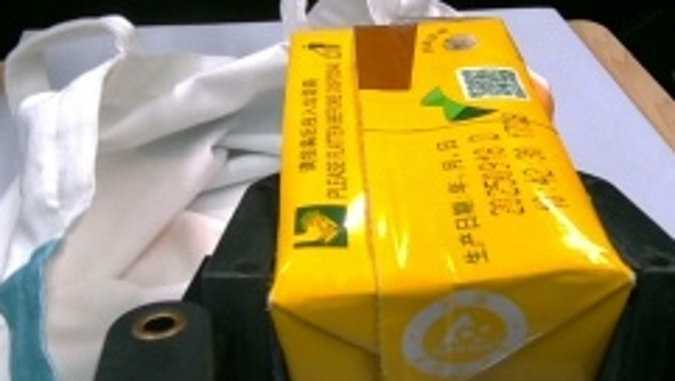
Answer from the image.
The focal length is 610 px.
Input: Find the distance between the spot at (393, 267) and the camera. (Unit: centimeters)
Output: roughly 6.0cm
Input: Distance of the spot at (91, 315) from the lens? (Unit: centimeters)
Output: roughly 31.5cm
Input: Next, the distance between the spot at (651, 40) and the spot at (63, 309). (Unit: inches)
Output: roughly 58.9in
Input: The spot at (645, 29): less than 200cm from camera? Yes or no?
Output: yes
